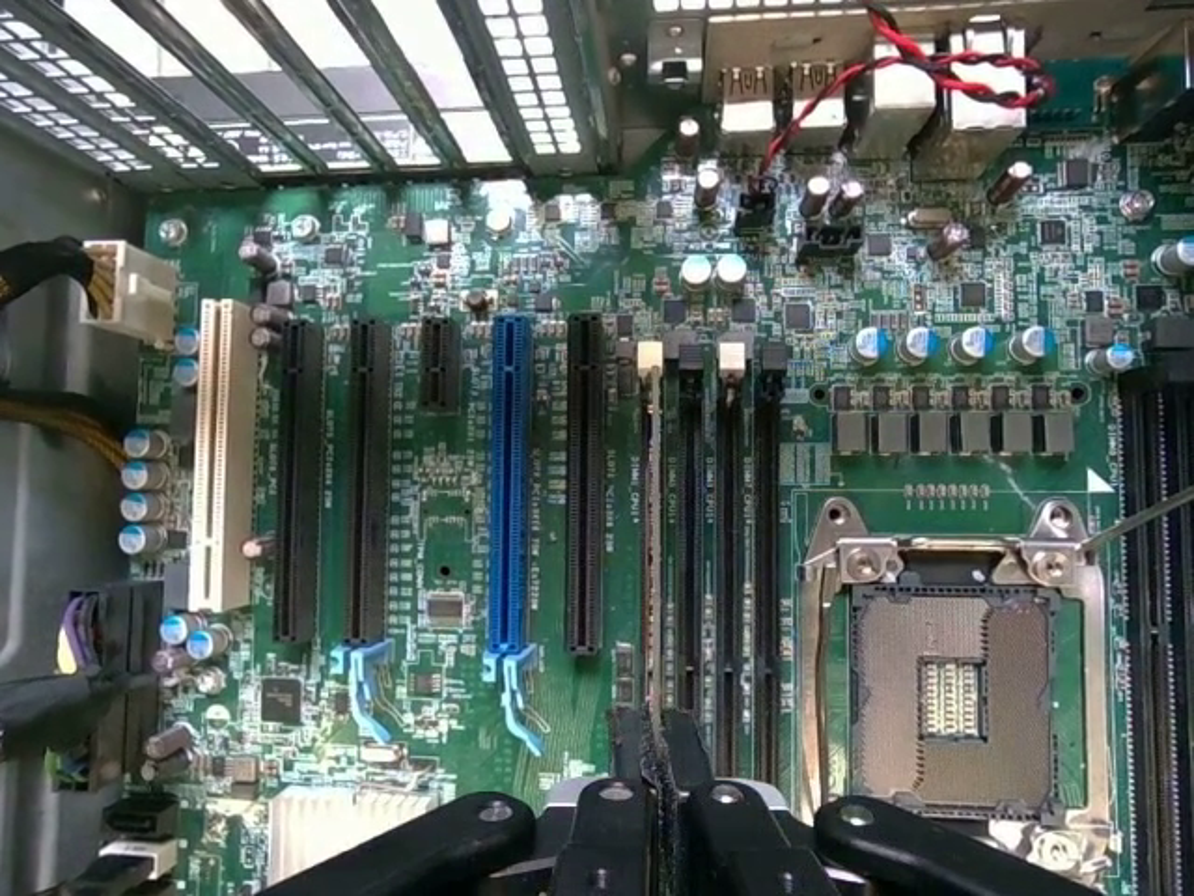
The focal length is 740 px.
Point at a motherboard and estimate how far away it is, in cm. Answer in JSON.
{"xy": [536, 456], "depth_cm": 20.5}
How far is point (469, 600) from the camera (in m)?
0.205
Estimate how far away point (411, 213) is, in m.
0.212
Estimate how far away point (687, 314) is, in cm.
20.3
